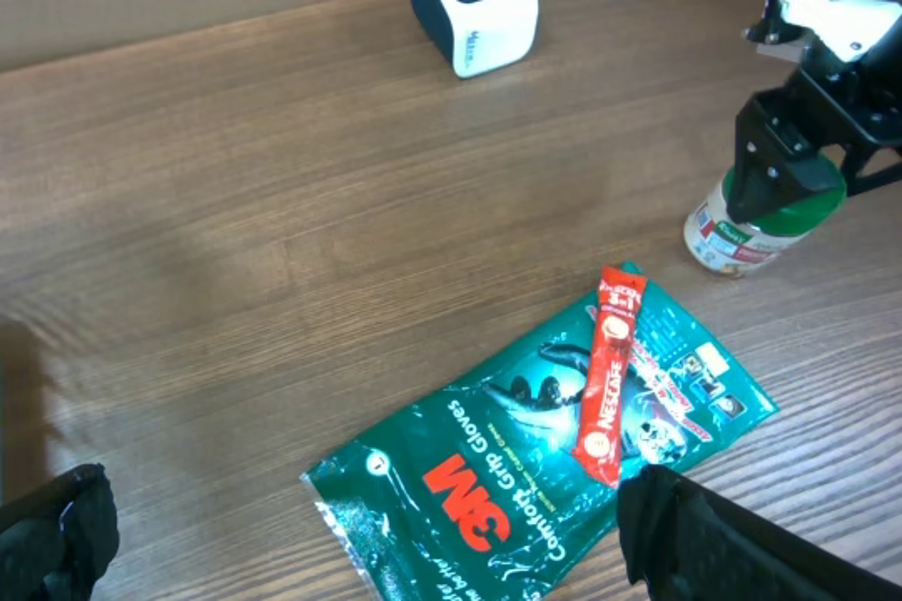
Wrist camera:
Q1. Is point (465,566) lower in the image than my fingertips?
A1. yes

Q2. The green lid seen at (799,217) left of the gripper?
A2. no

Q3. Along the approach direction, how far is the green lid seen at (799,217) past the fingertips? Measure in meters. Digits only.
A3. 0.259

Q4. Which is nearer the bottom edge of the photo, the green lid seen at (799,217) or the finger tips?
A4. the finger tips

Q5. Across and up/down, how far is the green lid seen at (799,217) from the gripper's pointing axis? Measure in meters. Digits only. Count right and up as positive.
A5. [0.269, -0.030]

